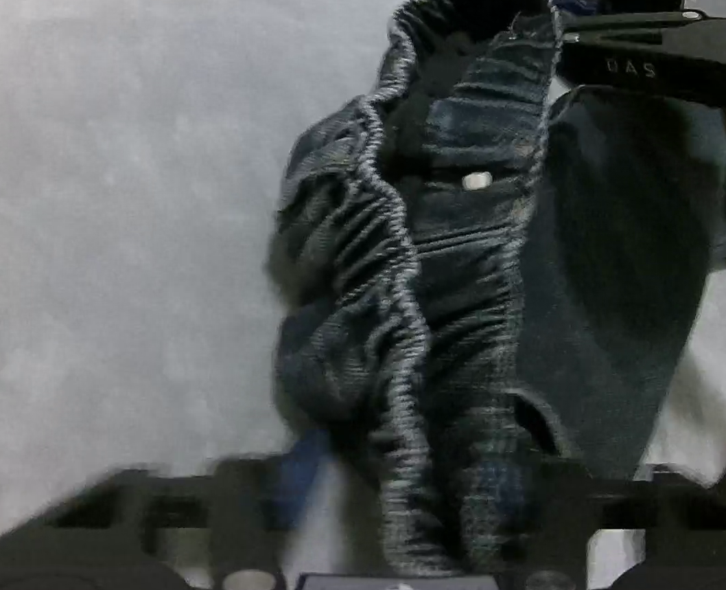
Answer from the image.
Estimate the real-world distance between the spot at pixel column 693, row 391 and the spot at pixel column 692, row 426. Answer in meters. Around 0.028 m, point to point.
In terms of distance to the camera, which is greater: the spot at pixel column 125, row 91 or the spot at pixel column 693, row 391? I'd go with the spot at pixel column 693, row 391.
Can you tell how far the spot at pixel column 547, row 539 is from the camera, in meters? 0.068 m.
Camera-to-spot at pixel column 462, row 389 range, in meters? Depth: 0.131 m.
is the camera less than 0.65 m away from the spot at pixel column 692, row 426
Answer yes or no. yes
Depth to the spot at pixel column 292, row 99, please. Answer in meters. 0.245 m from the camera.
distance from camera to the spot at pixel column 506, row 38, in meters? About 0.165 m.
